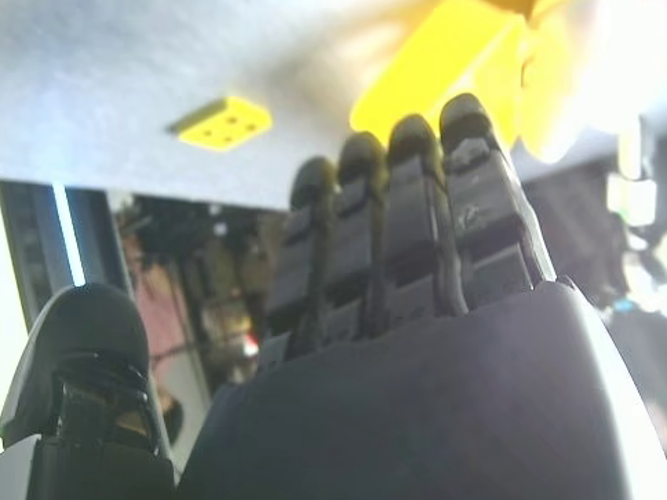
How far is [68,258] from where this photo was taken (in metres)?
0.442

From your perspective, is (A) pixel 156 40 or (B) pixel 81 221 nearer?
(A) pixel 156 40

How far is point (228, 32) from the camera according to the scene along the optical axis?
20.6cm

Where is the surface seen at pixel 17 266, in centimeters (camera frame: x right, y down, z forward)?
(-30.5, 1.6, 43.4)

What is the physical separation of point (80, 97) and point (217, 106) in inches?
2.75

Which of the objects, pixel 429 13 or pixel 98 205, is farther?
pixel 98 205

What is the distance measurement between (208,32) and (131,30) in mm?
32

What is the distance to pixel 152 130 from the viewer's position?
270mm

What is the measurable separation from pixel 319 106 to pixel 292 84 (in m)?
0.040

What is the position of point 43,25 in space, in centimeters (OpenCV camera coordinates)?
(-10.7, -8.3, 17.0)

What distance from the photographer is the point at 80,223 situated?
44.9 cm

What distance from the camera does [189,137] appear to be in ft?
0.911

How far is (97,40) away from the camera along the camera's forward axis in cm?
18.6

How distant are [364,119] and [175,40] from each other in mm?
92

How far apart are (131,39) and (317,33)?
0.280 ft

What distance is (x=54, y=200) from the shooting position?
1.456 ft

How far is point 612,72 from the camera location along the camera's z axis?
223 millimetres

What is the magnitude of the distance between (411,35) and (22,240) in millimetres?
404

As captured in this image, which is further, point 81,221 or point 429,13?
point 81,221

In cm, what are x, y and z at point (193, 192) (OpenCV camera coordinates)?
(-11.7, -4.8, 38.1)

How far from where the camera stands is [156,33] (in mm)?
193
